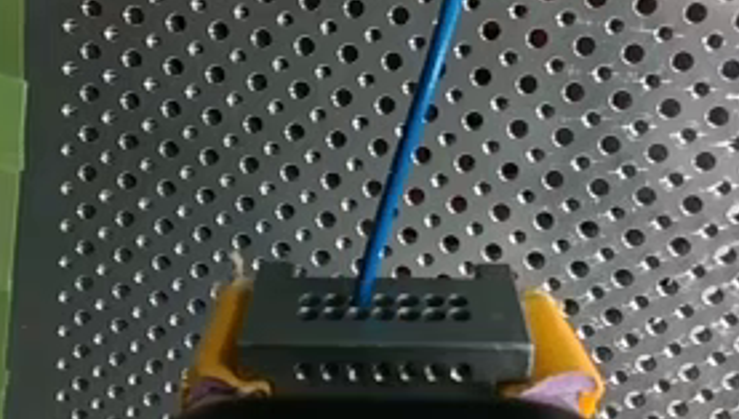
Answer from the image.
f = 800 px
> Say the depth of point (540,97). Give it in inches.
About 13.7 in from the camera.
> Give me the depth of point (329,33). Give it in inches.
14.0 in.
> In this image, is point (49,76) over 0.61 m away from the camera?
Nope.
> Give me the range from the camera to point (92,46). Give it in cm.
It's roughly 37.7 cm from the lens.
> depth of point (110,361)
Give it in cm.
Roughly 42.9 cm from the viewpoint.
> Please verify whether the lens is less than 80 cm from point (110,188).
Yep.
